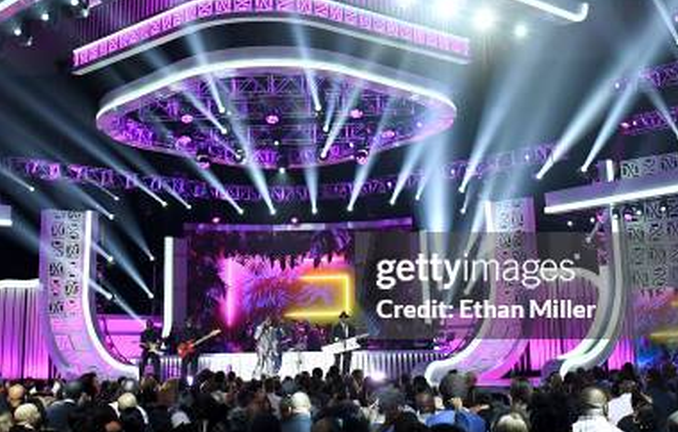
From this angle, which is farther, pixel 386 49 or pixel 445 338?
pixel 445 338

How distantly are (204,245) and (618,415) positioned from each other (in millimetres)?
15135

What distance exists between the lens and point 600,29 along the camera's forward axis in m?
16.3

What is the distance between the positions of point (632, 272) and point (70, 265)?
1158 cm

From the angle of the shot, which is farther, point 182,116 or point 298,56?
point 182,116

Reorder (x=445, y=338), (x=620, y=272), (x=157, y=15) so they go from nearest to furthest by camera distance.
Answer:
(x=157, y=15) → (x=620, y=272) → (x=445, y=338)

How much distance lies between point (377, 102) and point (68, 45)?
6496mm

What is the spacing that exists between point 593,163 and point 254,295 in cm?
936

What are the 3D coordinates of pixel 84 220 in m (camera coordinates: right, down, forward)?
(-5.69, 0.11, 18.20)

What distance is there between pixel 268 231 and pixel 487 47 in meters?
8.42

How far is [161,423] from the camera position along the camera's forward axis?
616 cm

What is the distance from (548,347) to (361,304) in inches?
184

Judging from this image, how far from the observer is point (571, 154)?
17.0m

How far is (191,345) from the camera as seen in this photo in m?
17.8

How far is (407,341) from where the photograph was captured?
20.2 meters

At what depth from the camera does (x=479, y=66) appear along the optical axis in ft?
56.0

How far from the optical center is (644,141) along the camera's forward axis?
643 inches

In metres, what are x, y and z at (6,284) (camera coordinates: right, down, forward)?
(-7.44, 1.55, 18.09)

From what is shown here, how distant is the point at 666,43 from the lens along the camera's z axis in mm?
14546

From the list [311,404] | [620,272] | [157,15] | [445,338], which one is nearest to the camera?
[311,404]

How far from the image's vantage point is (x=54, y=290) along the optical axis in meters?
17.6

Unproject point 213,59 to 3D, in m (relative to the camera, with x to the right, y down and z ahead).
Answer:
(-2.06, -2.56, 13.38)
